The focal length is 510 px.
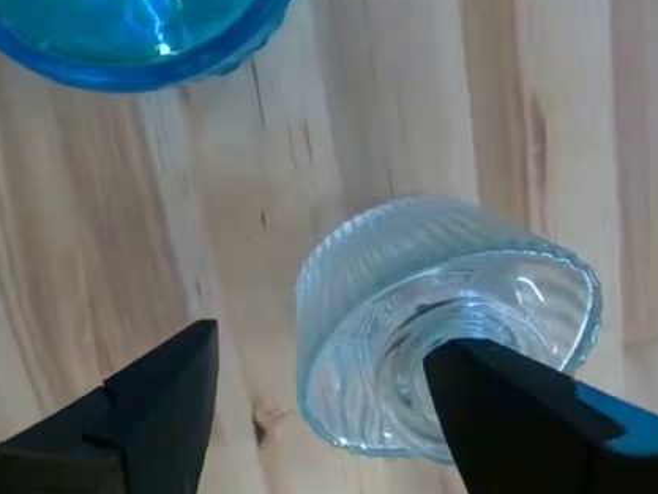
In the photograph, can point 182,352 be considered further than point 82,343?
No

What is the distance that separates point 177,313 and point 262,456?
2.51 inches

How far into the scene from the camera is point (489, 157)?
16.5 centimetres

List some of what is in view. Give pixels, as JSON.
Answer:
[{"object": "clear ribbed vase", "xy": [374, 291]}]

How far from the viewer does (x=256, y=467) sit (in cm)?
18.9

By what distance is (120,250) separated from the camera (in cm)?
16.5

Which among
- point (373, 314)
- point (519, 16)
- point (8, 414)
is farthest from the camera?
point (8, 414)

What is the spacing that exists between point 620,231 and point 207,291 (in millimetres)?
136

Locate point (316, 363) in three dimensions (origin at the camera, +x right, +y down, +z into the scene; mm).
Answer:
(-3, 26, 112)

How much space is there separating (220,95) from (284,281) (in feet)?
0.21

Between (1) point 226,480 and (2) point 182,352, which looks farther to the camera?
(1) point 226,480

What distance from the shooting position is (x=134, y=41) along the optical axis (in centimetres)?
7.7

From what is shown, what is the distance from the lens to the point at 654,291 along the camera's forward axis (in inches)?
7.04

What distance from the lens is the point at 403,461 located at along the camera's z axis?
191 mm

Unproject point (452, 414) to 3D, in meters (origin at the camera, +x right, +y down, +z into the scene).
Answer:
(0.023, 0.032, 0.099)

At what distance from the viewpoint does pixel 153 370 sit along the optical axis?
0.08 m

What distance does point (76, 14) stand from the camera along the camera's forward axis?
74 millimetres

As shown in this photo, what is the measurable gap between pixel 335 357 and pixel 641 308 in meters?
0.12
